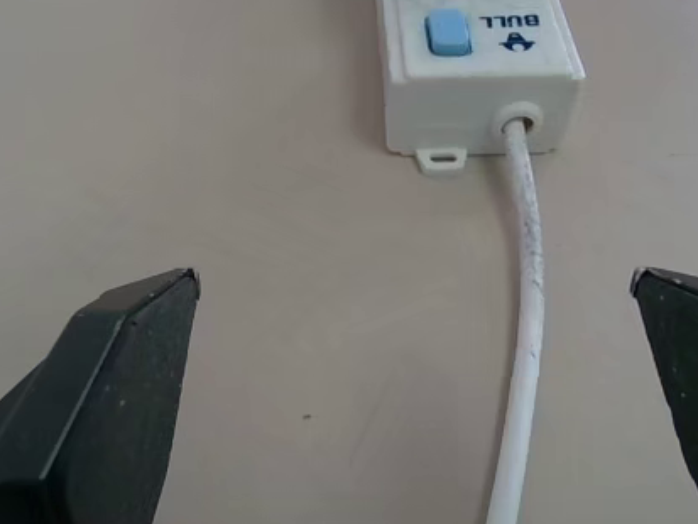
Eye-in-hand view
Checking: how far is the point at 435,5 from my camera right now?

Roughly 20.3 cm.

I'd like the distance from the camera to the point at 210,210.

Roughly 19.7 cm.

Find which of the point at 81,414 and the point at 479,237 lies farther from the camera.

The point at 479,237.

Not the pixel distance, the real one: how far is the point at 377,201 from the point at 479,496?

Roughly 8.9 cm.

